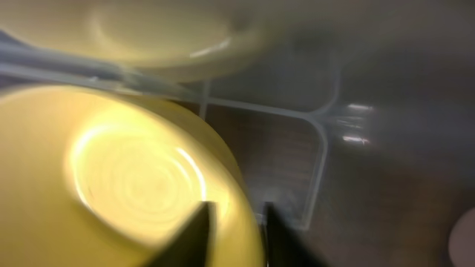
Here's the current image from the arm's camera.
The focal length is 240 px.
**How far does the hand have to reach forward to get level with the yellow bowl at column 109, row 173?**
4.0 centimetres

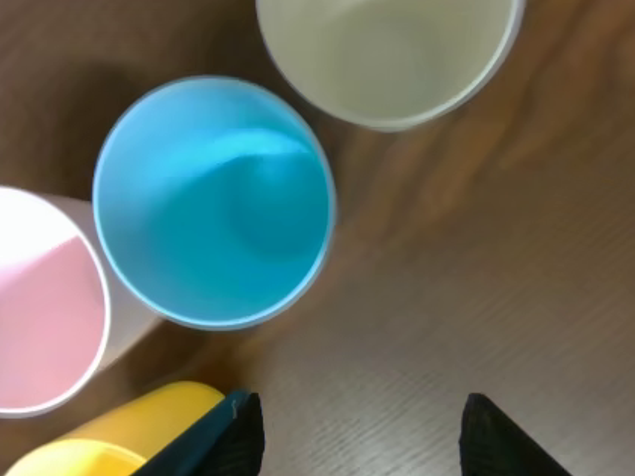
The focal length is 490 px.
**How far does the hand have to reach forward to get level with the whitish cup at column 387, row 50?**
16.6 centimetres

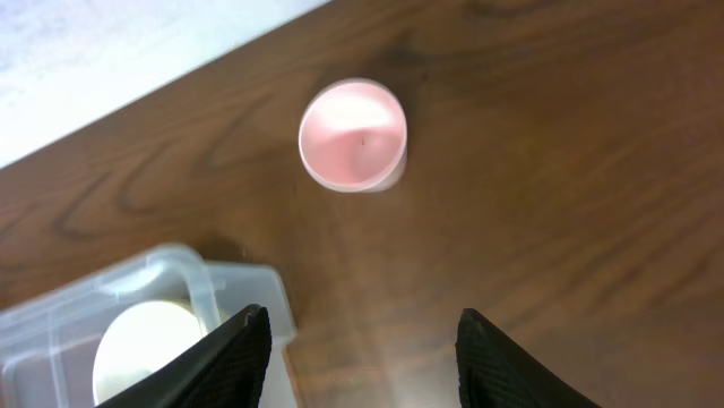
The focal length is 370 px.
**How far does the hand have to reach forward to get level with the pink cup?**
26.4 centimetres

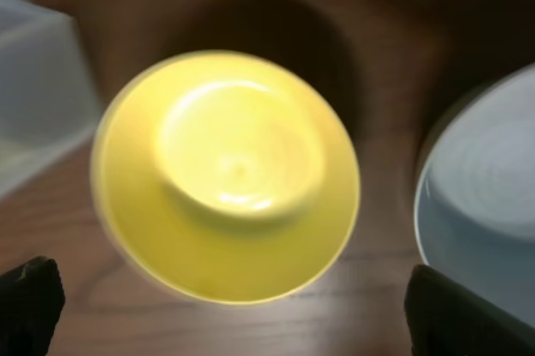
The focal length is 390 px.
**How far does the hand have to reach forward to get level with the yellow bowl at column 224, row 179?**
12.0 centimetres

